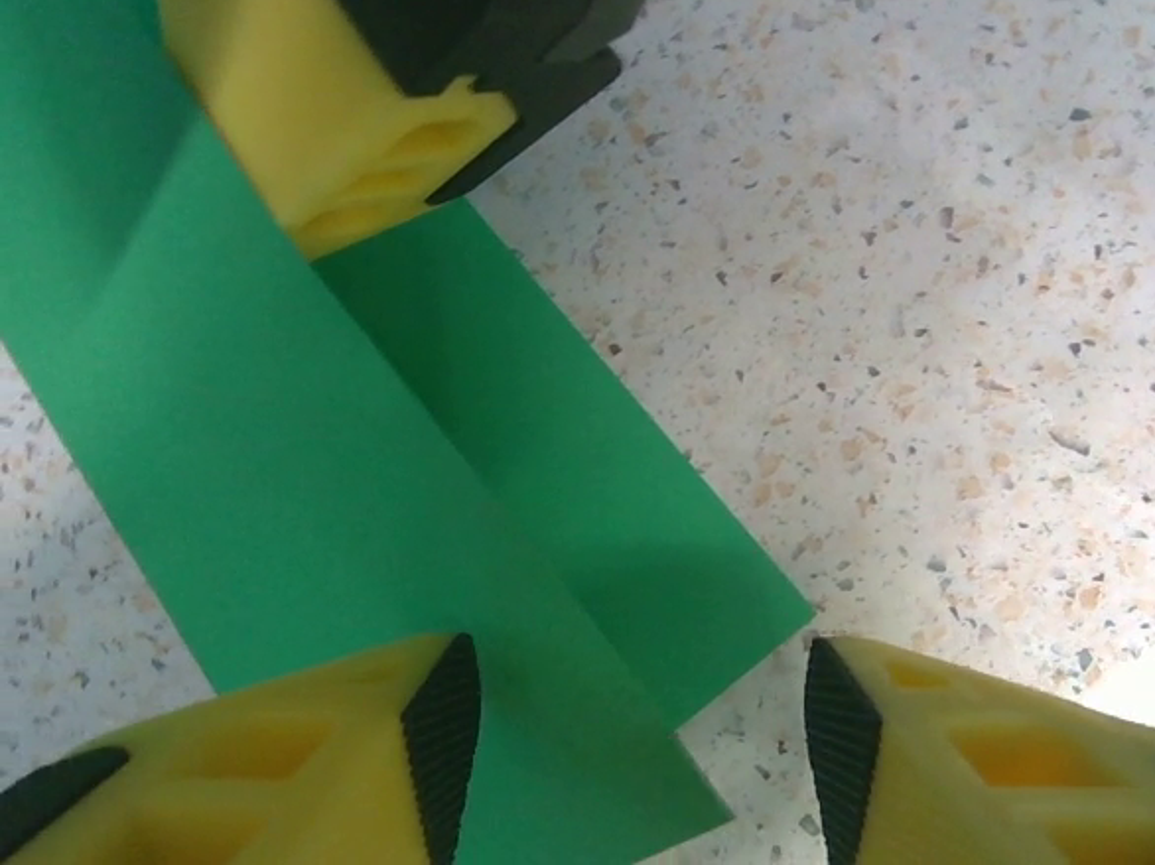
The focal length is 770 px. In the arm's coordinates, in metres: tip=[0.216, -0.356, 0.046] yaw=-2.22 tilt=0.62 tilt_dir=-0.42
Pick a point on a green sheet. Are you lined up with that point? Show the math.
Green sheet: pixel (663, 568)
Where the gripper would land if it went straight down: (676, 623)
Gap right in the picture ≈ -0.003 m
Gap up in the picture ≈ 0.009 m
Picture right, in the arm's axes = (cos(yaw), sin(yaw)) = (cos(-2.22), sin(-2.22)) = (-0.605, -0.797)
Picture up, in the arm's axes = (-sin(yaw), cos(yaw)) = (0.797, -0.605)
Move = gap right × picture right + gap up × picture up = -0.003 × (-0.605, -0.797) + 0.009 × (0.797, -0.605) = (0.009, -0.003) m
Target = tip + move = (0.216, -0.356) + (0.009, -0.003) = (0.225, -0.359) m
Distance to move = √(0.009² + (-0.003)²) = 0.009 m
Lined up (within 0.02 m)? 0.009 < 0.02, so yes
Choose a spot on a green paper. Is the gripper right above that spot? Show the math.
Green paper: pixel (296, 505)
Where the gripper would land if it went straight down: (676, 623)
Gap right in the picture ≈ -0.052 m
Gap up in the picture ≈ 0.019 m
Picture right, in the arm's axes = (cos(yaw), sin(yaw)) = (cos(-2.22), sin(-2.22)) = (-0.605, -0.797)
Picture up, in the arm's axes = (-sin(yaw), cos(yaw)) = (0.797, -0.605)
Move = gap right × picture right + gap up × picture up = -0.052 × (-0.605, -0.797) + 0.019 × (0.797, -0.605) = (0.047, 0.030) m
Target = tip + move = (0.216, -0.356) + (0.047, 0.030) = (0.263, -0.326) m
Distance to move = √(0.047² + 0.030²) = 0.056 m
Lined up (within 0.02 m)? 0.056 ≥ 0.02, so no
